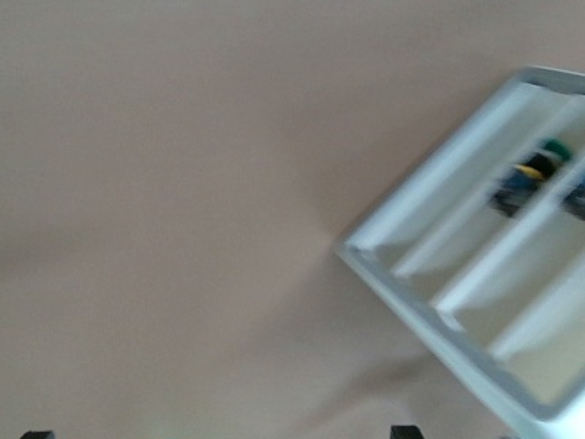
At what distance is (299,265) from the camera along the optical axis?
602 mm

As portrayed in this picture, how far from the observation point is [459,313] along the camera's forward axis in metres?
0.477

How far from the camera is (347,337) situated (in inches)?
26.52

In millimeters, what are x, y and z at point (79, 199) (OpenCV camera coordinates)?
(-183, -17, 478)

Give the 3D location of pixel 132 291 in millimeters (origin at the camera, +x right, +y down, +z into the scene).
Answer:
(-154, 69, 533)

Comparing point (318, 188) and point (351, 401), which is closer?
point (318, 188)

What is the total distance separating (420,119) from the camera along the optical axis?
0.589 m

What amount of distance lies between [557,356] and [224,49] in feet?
1.153

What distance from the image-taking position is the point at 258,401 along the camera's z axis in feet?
2.157

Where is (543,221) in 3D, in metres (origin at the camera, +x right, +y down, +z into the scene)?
(0.208, 0.002, 0.482)

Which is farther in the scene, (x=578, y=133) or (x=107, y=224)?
(x=578, y=133)

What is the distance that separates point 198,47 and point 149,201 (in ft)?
0.461

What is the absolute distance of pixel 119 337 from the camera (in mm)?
548

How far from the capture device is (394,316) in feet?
2.267

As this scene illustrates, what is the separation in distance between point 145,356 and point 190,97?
267mm

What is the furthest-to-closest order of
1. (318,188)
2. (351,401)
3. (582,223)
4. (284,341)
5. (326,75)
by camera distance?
(351,401)
(284,341)
(318,188)
(326,75)
(582,223)

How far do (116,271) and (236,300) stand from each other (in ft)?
0.429

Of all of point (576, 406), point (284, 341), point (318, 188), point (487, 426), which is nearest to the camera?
point (576, 406)

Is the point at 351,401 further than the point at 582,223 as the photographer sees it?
Yes

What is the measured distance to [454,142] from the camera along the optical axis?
1.969ft

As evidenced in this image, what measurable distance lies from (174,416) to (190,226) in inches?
9.06

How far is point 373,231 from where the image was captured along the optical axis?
59.7 centimetres

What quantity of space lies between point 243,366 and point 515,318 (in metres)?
0.302
